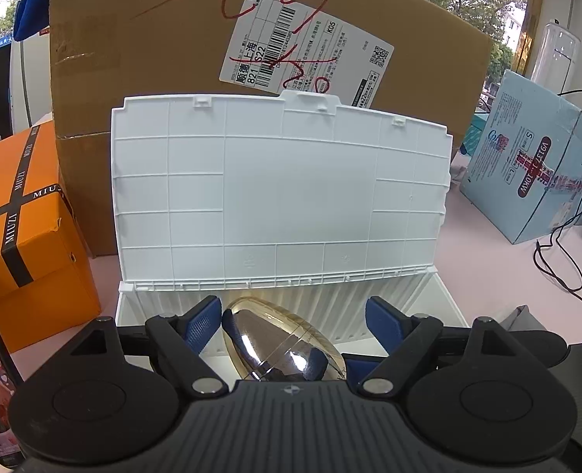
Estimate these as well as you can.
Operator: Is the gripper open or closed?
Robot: It is open.
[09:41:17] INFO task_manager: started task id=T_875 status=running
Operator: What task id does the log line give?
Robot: T_875
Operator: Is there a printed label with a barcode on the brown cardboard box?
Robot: Yes, the brown cardboard box has a white label with a barcode on it.
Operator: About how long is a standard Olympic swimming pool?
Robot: 50 metres
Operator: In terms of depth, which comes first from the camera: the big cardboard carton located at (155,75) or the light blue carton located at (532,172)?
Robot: the big cardboard carton
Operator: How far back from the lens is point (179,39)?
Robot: 159 millimeters
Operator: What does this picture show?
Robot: A black gripper with blue fingertips reaches into a white plastic box holding a shiny gold-edged object, with other boxes around it on a pink surface.
